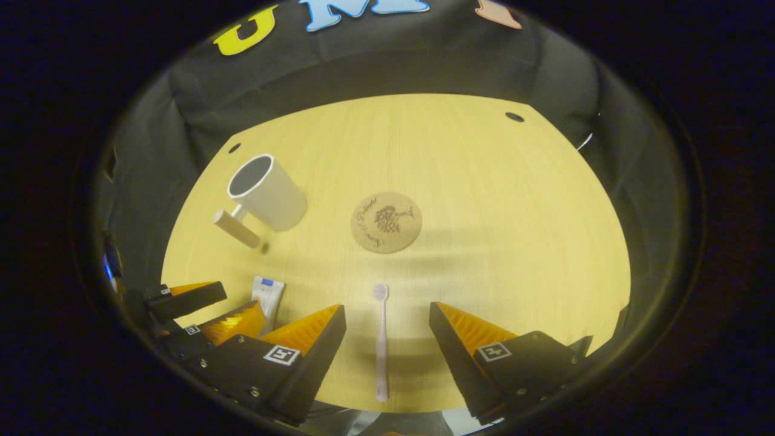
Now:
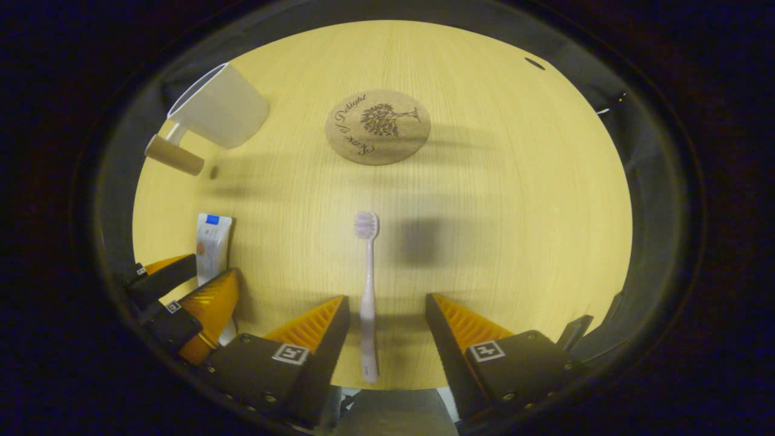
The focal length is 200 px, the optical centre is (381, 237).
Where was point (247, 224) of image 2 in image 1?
[295, 288]
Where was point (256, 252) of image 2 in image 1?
[301, 309]
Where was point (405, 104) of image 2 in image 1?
[404, 205]
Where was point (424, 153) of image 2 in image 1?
[417, 242]
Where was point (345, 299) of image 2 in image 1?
[366, 341]
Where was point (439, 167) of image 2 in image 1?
[428, 250]
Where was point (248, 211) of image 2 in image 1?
[296, 279]
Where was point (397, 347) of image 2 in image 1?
[406, 377]
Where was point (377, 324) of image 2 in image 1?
[388, 359]
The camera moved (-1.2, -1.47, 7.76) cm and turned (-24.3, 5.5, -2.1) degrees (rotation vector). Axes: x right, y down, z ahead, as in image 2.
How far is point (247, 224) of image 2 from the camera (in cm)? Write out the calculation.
Match in image 1: (295, 288)
Lens distortion: too large to triangulate
Depth ≈ 15.4 cm
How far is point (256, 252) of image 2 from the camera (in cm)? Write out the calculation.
Match in image 1: (301, 309)
Lens distortion: too large to triangulate
Depth ≈ 15.4 cm
